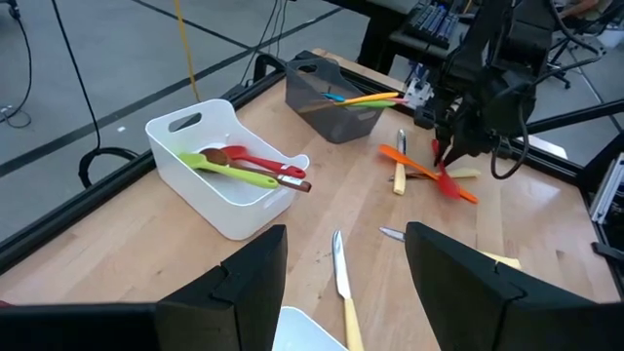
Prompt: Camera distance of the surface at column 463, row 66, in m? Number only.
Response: 0.669

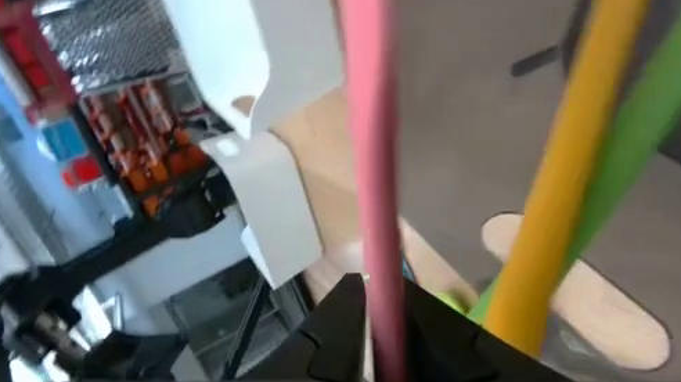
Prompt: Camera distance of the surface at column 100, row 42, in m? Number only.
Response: 0.520

